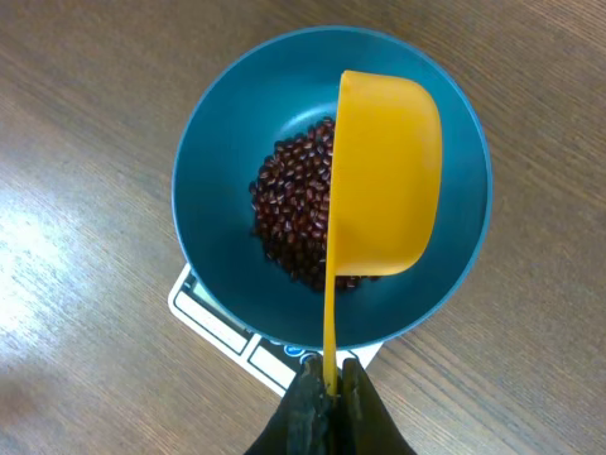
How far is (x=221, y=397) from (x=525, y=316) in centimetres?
24.1

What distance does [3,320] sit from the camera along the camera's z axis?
382mm

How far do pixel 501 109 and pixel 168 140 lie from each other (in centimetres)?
26.4

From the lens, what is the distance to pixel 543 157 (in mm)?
281

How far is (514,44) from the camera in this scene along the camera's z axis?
0.288 m

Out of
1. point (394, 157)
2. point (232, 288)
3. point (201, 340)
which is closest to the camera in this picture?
point (394, 157)

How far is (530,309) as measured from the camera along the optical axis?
0.280 m

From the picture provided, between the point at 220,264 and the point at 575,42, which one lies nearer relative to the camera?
the point at 220,264

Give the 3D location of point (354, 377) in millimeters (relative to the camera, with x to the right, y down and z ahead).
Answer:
(10, 29, 79)

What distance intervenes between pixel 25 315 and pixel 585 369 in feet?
1.485

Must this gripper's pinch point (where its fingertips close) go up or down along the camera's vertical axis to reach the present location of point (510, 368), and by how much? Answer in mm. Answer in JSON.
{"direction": "down", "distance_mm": 67}

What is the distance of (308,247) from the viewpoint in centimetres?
27.0

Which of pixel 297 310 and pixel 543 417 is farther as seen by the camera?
pixel 543 417

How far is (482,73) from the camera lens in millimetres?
292

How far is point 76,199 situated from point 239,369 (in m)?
0.202

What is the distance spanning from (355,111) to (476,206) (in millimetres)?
119

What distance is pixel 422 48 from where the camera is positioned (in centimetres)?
30.3

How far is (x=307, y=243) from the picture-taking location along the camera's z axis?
271 mm

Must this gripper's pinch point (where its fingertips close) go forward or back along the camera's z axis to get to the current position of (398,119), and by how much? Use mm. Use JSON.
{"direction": "forward", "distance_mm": 18}

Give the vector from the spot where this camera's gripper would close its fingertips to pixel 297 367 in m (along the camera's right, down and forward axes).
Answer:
(-0.012, 0.067, 0.206)

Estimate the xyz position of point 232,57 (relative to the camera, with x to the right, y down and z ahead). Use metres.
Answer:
(-0.056, -0.138, 0.338)

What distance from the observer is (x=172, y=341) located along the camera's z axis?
34.4 cm

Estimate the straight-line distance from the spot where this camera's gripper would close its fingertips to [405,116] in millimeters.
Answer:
72

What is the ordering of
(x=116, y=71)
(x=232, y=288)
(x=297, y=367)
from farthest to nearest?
(x=116, y=71)
(x=297, y=367)
(x=232, y=288)

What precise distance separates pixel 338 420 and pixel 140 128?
0.337 meters

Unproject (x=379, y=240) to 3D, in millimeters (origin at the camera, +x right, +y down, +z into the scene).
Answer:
(21, 4, 111)
